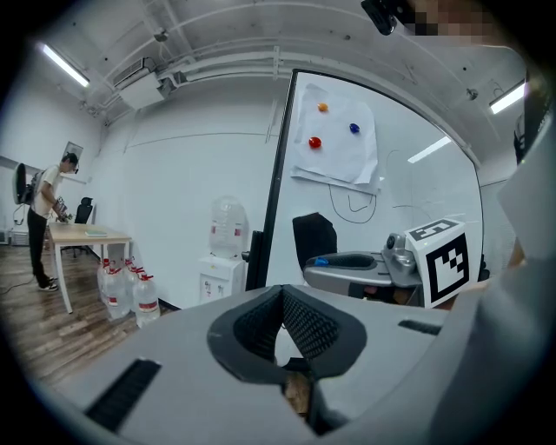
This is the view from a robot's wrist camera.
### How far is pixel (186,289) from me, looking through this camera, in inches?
About 43.2in.

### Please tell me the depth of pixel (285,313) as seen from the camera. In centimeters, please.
The depth is 9.4cm.

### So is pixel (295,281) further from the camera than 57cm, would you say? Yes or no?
No

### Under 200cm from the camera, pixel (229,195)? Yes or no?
Yes

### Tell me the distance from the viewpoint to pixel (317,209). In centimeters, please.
26.7cm.

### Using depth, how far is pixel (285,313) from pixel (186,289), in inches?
~60.0in

